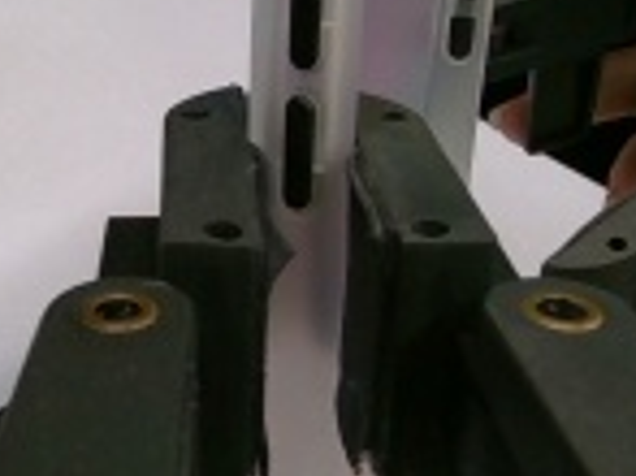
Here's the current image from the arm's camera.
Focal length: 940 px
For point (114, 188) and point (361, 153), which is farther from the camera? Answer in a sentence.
Of the two, point (114, 188) and point (361, 153), the farther is point (114, 188).

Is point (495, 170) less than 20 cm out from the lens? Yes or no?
No.

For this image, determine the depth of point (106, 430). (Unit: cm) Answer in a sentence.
Relative to the camera, point (106, 430) sits at a depth of 6.1 cm.

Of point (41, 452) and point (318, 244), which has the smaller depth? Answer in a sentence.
Between point (41, 452) and point (318, 244), the one that comes first in depth is point (41, 452).

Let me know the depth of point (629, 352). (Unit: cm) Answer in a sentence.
Point (629, 352) appears at a camera distance of 7.2 cm.

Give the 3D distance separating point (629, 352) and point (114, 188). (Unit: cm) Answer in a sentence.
The direct distance between point (629, 352) and point (114, 188) works out to 32.5 cm.

